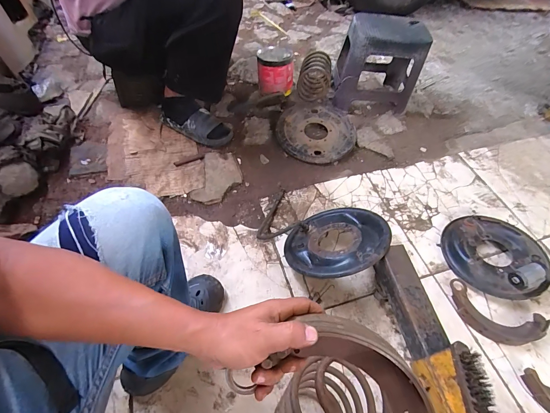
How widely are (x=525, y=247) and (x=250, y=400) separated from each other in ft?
2.771

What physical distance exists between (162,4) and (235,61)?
799mm

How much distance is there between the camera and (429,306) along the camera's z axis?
1.985ft

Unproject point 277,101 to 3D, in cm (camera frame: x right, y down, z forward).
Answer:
(1.0, -44.6, 124.0)

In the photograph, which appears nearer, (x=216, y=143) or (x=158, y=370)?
(x=158, y=370)

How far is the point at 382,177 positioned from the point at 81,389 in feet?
3.225

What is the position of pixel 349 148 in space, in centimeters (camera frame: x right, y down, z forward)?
(27.3, -21.2, 107.4)

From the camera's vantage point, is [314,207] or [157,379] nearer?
[157,379]

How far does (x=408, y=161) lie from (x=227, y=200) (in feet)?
2.248

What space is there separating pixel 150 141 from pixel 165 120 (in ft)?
0.356

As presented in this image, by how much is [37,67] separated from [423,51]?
1.517m

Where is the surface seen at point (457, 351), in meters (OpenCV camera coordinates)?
(0.334, 0.265, 0.532)

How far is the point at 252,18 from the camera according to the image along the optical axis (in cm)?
170.4

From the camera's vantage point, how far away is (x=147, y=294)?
0.992ft

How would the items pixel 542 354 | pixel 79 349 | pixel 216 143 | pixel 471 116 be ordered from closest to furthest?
pixel 79 349
pixel 542 354
pixel 216 143
pixel 471 116

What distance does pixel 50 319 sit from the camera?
0.267m

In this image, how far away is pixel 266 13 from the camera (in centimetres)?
173.6

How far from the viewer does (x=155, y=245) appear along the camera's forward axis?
0.373 m

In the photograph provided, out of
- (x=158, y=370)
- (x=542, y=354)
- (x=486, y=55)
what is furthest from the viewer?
(x=486, y=55)

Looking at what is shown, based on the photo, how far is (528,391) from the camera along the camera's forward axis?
0.663m

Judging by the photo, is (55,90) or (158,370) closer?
(158,370)

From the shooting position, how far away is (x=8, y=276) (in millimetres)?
256

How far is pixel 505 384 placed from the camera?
0.674 metres
